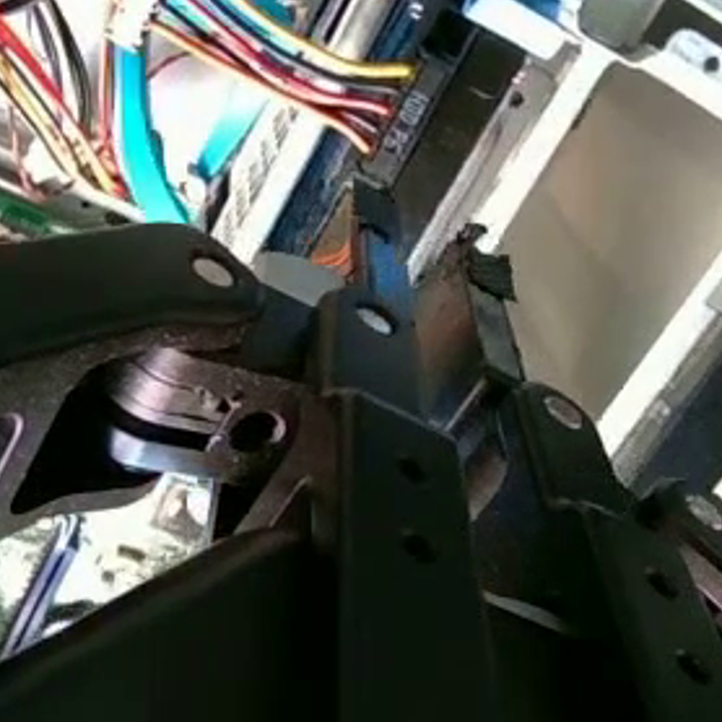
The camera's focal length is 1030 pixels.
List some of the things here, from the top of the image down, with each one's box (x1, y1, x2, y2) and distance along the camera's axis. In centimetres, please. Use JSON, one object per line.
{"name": "black cable", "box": [44, 3, 96, 135], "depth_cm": 29.4}
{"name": "black cable", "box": [26, 3, 68, 99], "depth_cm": 28.8}

